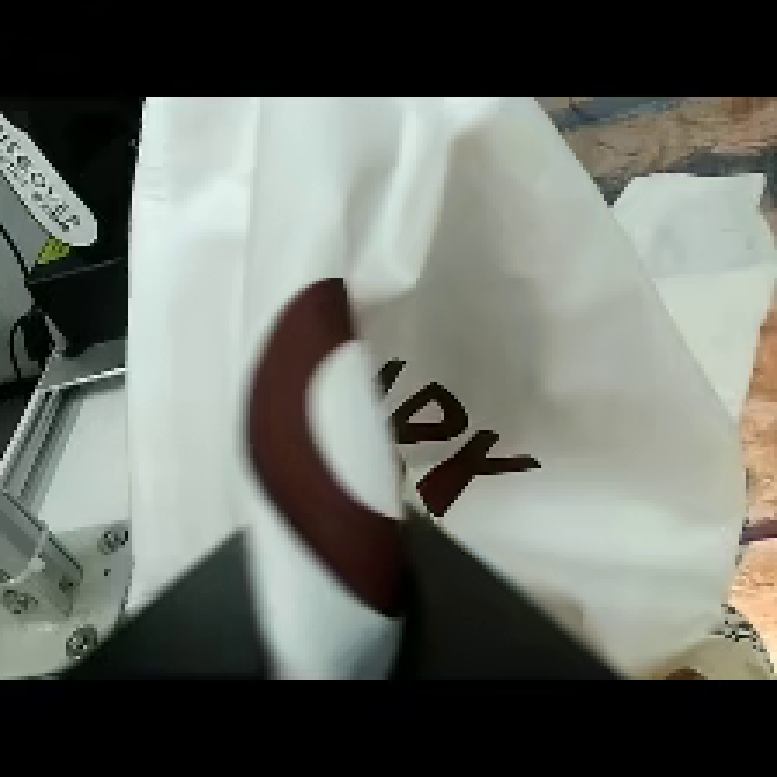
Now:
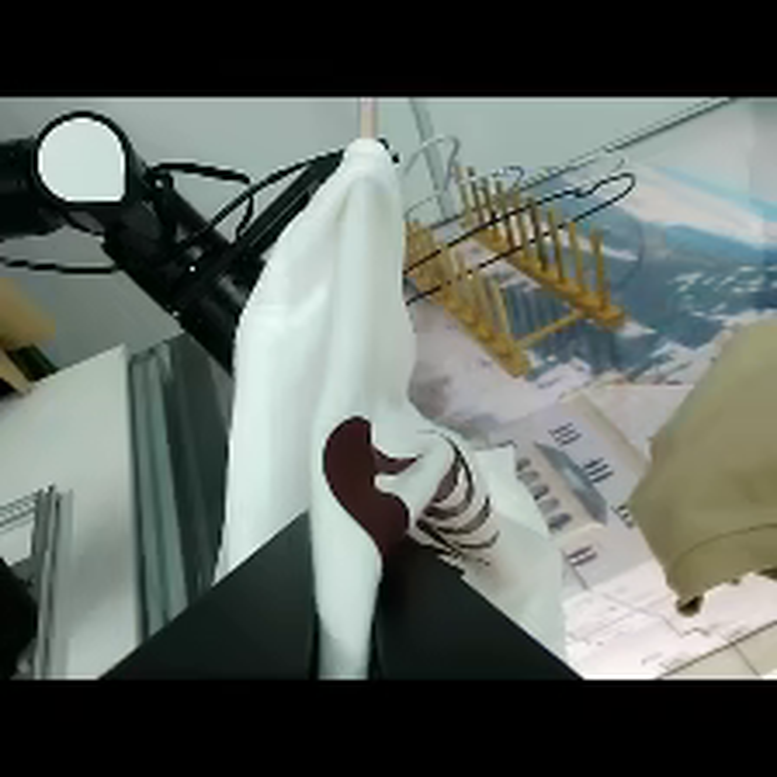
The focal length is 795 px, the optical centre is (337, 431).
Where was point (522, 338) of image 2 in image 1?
out of view
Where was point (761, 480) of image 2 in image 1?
out of view
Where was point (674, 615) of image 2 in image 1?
out of view
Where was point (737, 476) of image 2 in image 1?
out of view
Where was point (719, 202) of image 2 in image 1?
out of view
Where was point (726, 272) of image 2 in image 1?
out of view
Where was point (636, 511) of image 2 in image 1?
out of view
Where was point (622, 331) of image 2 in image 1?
out of view
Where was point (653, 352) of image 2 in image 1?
out of view
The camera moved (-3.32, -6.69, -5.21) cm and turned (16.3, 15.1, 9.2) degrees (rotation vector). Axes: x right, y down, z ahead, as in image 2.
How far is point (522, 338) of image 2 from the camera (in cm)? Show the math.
In image 1: out of view, so can't triangulate
Estimated depth ≈ 87.3 cm
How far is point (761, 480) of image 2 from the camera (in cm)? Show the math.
In image 1: out of view, so can't triangulate
Estimated depth ≈ 51.9 cm
